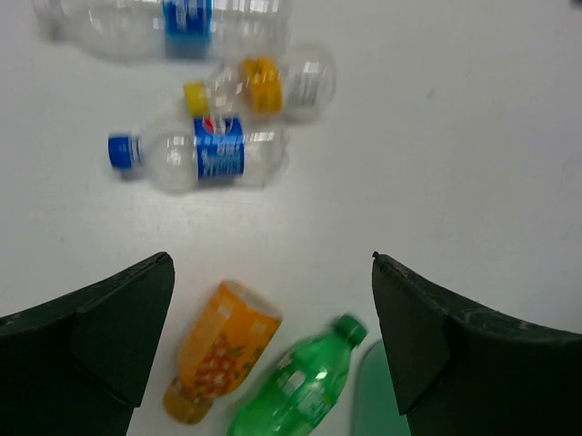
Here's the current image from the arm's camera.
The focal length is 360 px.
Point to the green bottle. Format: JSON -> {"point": [296, 387]}
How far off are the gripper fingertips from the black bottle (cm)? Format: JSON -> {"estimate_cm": null}
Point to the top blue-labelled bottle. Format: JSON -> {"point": [173, 23]}
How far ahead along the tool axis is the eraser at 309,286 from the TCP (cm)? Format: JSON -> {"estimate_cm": null}
